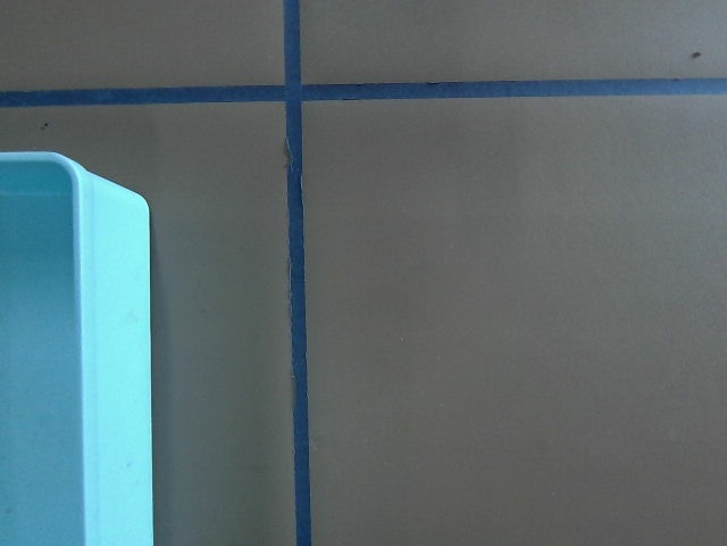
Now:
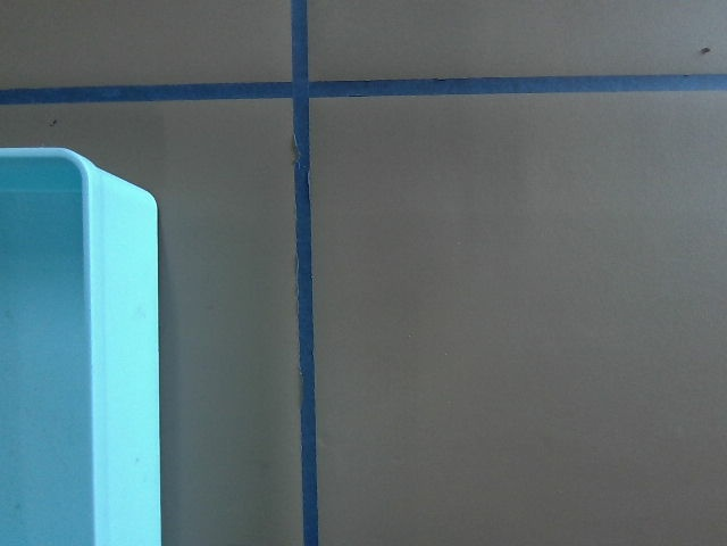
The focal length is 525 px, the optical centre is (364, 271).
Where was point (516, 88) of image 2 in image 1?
[508, 91]
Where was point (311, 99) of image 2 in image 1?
[304, 102]
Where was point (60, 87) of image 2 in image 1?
[51, 89]
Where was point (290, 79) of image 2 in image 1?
[283, 82]
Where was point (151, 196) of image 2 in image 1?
[143, 199]
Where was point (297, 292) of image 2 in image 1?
[289, 296]
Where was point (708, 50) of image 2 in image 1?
[699, 54]
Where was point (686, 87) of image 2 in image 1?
[677, 91]
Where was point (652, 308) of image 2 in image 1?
[643, 311]
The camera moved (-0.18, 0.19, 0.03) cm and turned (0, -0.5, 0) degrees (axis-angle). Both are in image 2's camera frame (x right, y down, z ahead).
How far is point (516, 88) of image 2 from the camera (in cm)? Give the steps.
Match in image 1: (508, 91)
Lens distortion: small
With the camera's turn undone = (508, 91) rotated by (0, 0.5, 0) degrees = (513, 91)
Parallax in x = 513 - 516 = -3 px, too small to triangulate
Estimated depth ≈ 33.8 cm
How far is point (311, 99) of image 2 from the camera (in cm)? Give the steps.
Match in image 1: (304, 102)
Lens distortion: small
With the camera's turn undone = (304, 102) rotated by (0, 0.5, 0) degrees = (309, 102)
Parallax in y = 102 - 99 = 3 px, too small to triangulate
Estimated depth ≈ 34.0 cm
